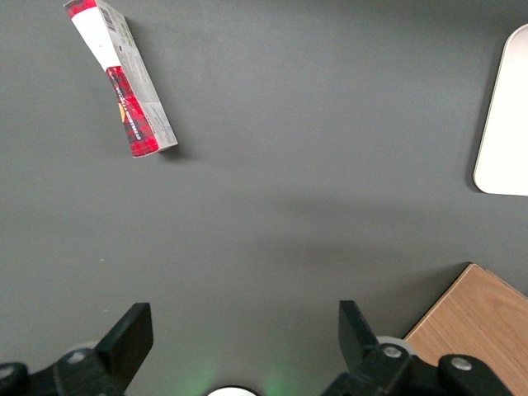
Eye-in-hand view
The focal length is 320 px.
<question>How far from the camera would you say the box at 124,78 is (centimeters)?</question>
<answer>Estimated at 43.0 cm.</answer>
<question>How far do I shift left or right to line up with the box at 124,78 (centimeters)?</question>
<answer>Just about 17.8 cm left.</answer>
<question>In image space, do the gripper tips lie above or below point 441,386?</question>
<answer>The gripper tips appear above point 441,386 in the 2D image.</answer>
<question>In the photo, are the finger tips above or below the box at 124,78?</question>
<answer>The finger tips appear below the box at 124,78 in the photo.</answer>
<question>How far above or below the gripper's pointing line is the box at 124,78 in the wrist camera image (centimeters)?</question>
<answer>Roughly 17.2 cm up.</answer>
